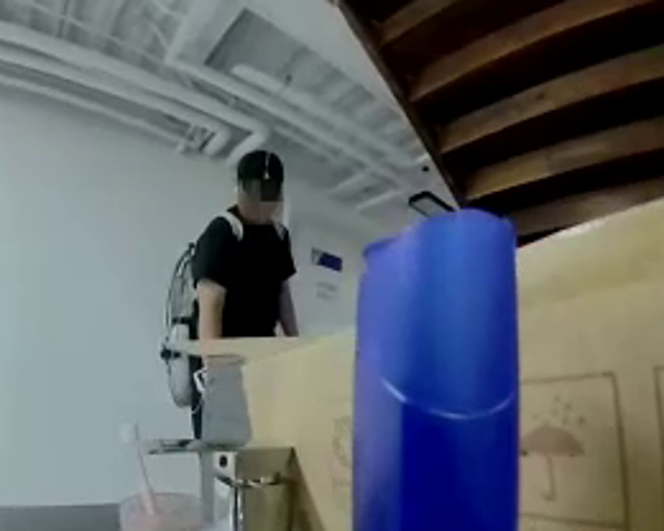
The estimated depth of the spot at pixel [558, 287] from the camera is 0.4 feet.
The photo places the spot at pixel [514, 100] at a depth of 5.3 feet.
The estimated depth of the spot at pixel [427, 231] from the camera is 0.2 feet.
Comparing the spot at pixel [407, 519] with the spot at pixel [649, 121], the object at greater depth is the spot at pixel [649, 121].
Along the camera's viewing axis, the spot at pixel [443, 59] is 5.6 feet out.
